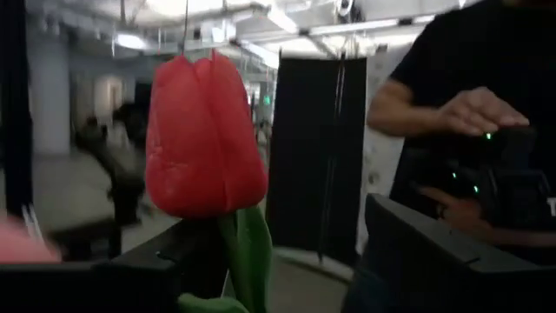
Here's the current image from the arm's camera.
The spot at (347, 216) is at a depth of 214 centimeters.
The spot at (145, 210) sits 86 centimeters from the camera.
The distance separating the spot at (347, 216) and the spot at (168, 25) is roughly 435 centimeters.
